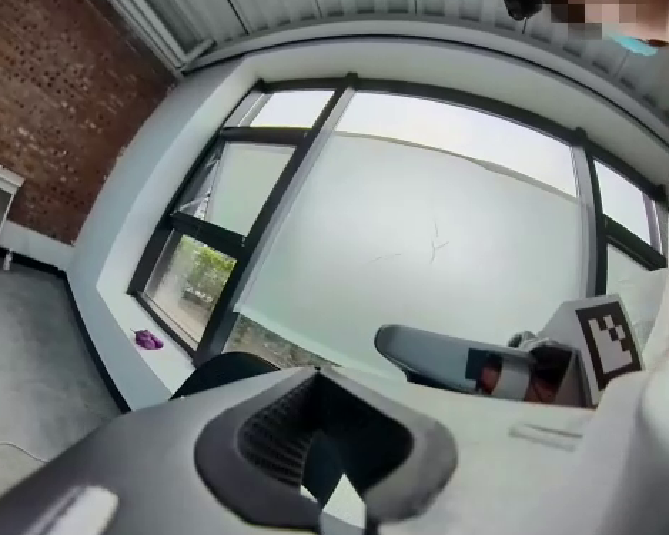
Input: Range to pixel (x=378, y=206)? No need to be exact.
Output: 103 cm.
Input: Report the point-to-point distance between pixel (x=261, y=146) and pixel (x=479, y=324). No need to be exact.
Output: 168 cm.
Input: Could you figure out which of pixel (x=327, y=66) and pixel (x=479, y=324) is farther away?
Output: Pixel (x=327, y=66).
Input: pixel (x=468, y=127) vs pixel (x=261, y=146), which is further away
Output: Pixel (x=261, y=146).
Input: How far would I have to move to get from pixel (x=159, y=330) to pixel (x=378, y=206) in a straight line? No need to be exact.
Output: 140 cm.
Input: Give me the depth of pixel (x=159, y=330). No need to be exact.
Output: 100 cm.
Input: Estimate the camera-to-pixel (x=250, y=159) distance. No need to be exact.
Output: 139 cm.
